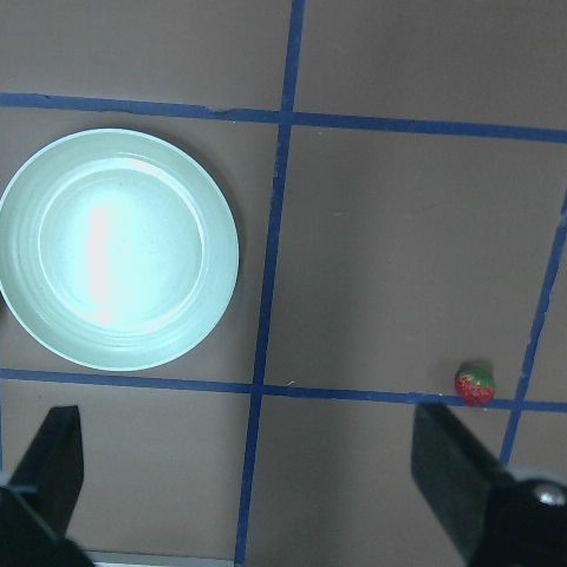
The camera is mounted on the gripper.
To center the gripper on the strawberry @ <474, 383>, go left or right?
right
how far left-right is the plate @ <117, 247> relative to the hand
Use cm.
left by 9.2 centimeters
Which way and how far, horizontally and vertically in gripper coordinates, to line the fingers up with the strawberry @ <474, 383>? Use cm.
right by 21.0 centimeters, then down by 11.1 centimeters
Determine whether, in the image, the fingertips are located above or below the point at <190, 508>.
above
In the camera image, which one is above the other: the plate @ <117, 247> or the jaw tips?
the plate @ <117, 247>
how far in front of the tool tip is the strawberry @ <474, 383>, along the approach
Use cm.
approx. 30.0 centimeters
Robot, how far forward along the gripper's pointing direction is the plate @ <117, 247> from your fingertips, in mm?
approx. 304 millimeters
